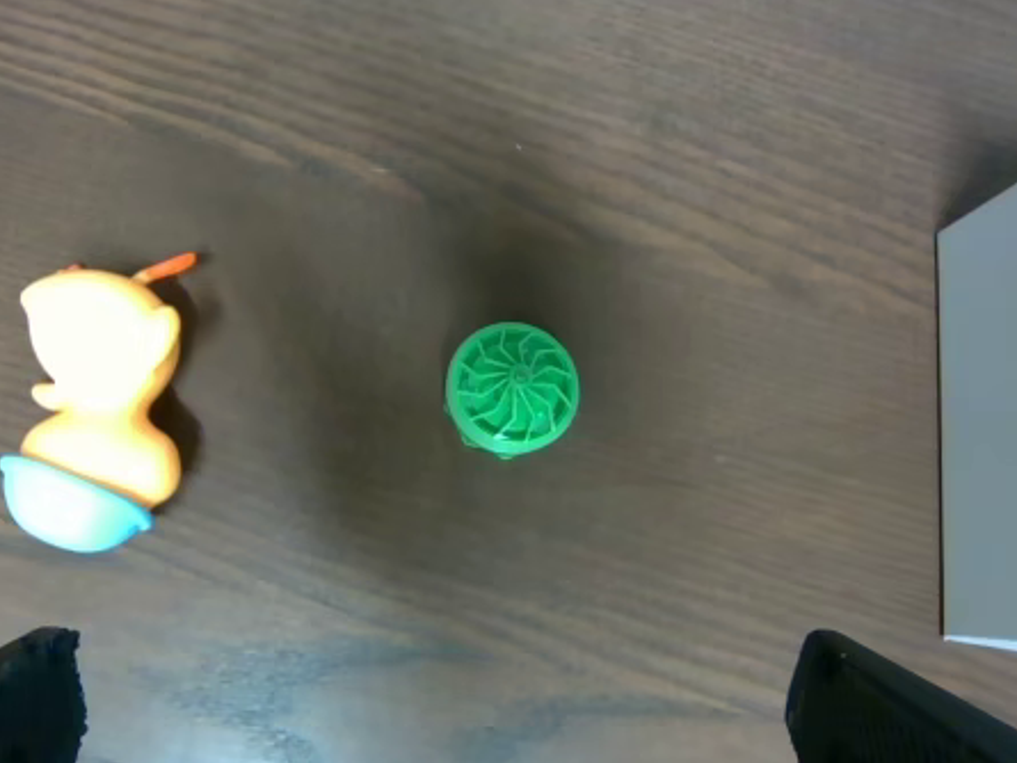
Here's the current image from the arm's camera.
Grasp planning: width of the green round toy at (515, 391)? approximately 51 mm
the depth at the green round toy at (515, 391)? approximately 283 mm
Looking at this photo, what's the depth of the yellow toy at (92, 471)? approximately 250 mm
